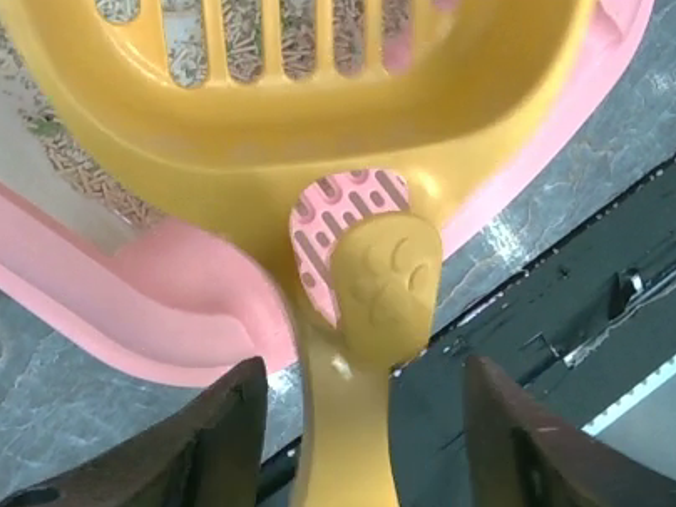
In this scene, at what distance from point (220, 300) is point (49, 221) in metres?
0.062

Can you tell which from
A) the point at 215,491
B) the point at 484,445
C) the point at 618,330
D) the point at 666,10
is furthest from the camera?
the point at 618,330

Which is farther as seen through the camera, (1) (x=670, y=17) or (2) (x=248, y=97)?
(1) (x=670, y=17)

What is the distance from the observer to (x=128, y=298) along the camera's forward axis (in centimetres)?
22.5

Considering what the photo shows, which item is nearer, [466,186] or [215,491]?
[215,491]

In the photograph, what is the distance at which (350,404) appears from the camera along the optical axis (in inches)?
5.07

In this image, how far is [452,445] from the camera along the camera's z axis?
1.284ft

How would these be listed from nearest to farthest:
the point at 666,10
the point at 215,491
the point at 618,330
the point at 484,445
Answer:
the point at 215,491 < the point at 484,445 < the point at 666,10 < the point at 618,330

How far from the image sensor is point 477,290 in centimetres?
37.0

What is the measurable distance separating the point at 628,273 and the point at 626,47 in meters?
0.173

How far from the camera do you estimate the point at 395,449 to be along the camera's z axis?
38.3 cm

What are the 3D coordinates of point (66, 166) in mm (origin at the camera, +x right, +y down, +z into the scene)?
(-123, -39, 305)

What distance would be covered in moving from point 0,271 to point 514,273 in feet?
0.861

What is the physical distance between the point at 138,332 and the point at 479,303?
0.207 meters

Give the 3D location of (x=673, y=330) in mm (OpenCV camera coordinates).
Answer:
(213, 49, 403)

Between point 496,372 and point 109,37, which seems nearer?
point 109,37

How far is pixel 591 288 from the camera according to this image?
1.259ft

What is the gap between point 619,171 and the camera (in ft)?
1.213

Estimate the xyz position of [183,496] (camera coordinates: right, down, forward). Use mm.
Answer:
(-19, 30, 80)

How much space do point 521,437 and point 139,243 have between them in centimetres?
18.4

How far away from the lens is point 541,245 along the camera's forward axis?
0.371 metres

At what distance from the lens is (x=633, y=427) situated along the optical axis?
1.370ft

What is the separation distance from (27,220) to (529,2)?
0.159 meters
